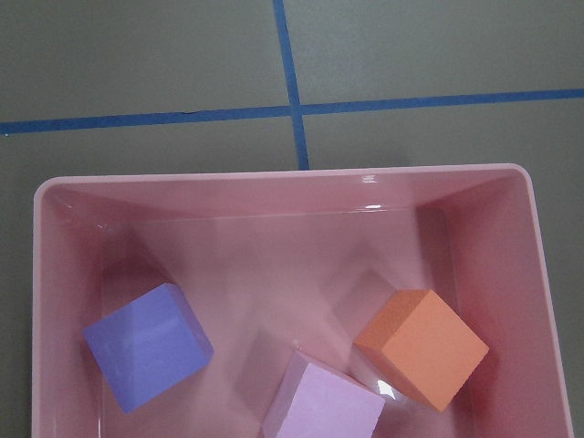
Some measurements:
Query: What is the depth value of the point at 30,166?
A) 0.18 m
B) 0.35 m
C) 0.70 m
Result: B
Query: which is deeper the point at 169,119 or the point at 552,101
A) the point at 552,101
B) the point at 169,119
Result: A
Query: Now determine: the point at 337,16 or the point at 19,172, which is farther from the camera?
A) the point at 19,172
B) the point at 337,16
Result: B
Query: Check whether the distance from the camera to the point at 184,108 is below 0.23 m.
A) No
B) Yes
Result: A
Query: How far from the camera would you say the point at 183,245 is?
A) 0.18 m
B) 0.13 m
C) 0.36 m
D) 0.25 m
Result: C
Query: For the log: distance between the point at 552,101 and the point at 30,166?
A) 0.29 m
B) 0.87 m
C) 0.50 m
Result: C
